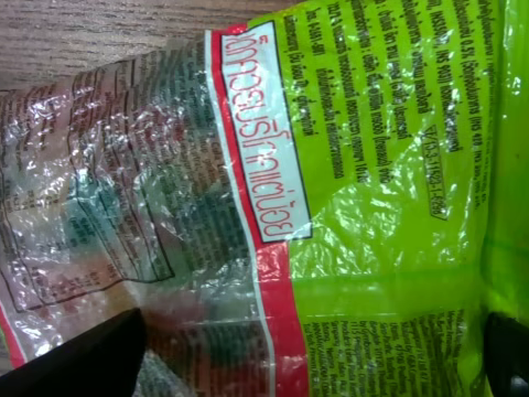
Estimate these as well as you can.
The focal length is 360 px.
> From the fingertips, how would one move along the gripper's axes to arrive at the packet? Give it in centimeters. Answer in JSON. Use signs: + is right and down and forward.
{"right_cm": -0.1, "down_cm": -4.1, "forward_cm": 0.3}
